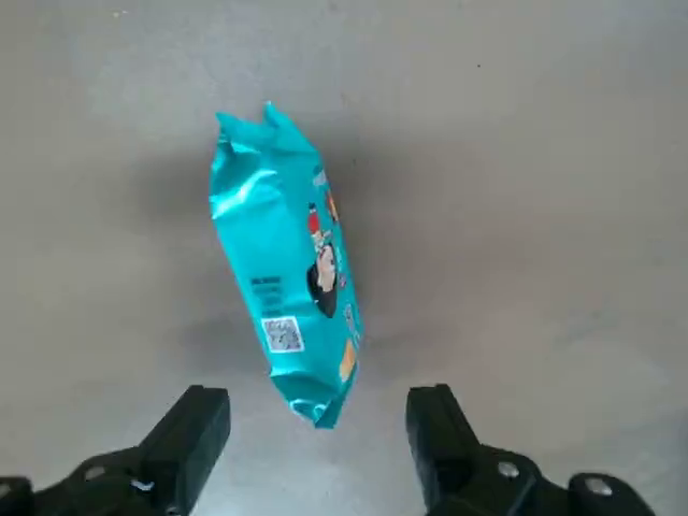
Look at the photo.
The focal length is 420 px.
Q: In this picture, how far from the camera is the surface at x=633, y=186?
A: 21.6cm
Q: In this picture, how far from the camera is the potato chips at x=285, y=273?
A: 15.2cm
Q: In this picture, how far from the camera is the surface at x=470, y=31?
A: 18.0cm
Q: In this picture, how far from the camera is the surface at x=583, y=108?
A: 19.8cm
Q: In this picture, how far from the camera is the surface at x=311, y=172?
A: 16.2cm
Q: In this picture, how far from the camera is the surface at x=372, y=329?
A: 21.8cm
